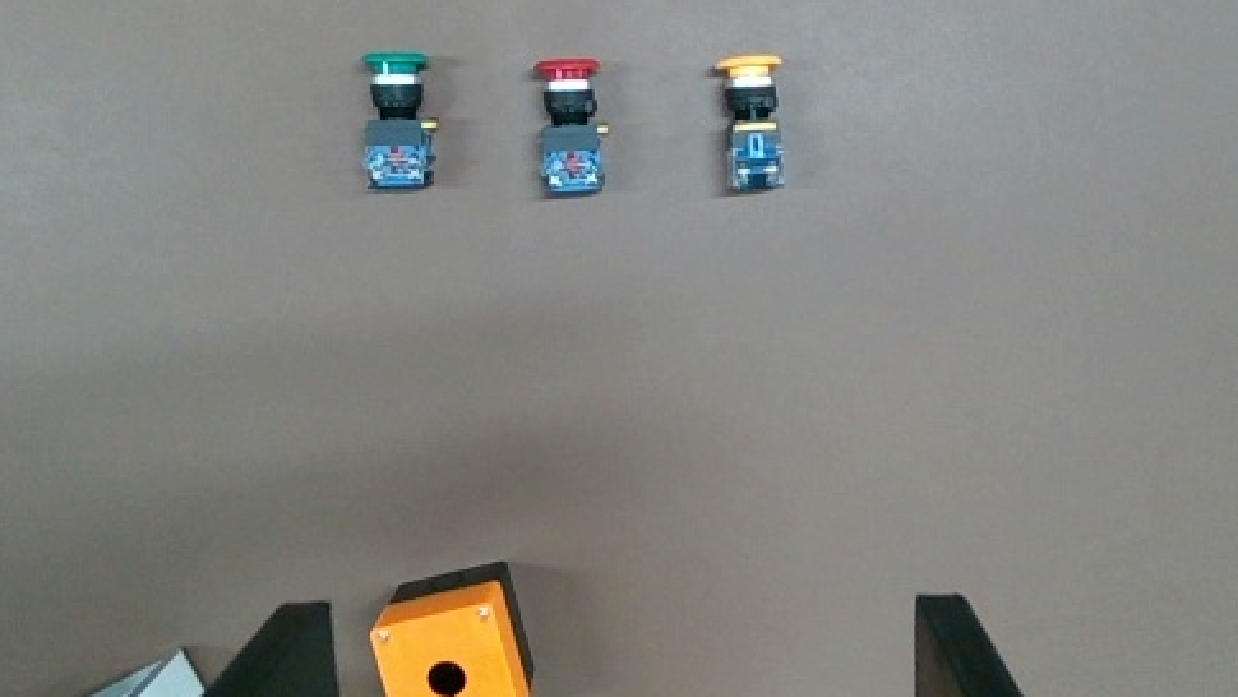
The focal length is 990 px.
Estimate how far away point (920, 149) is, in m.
0.605
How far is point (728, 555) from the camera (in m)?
0.626
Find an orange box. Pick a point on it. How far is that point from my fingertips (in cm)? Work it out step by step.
Where the fingertips would meet: pixel (625, 616), depth ≈ 16.4 cm
Orange box: pixel (447, 637), depth ≈ 56.6 cm
Forward = object depth - fingertip depth = 56.6 - 16.4 = 40.2 cm
Right of the fingertips ≈ -12.9 cm
Down from the fingertips ≈ 15.9 cm
Distance = √(forward² + right² + down²) = √(40.2² + (-12.9)² + 15.9²) = 45.1 cm
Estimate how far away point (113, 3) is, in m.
0.581
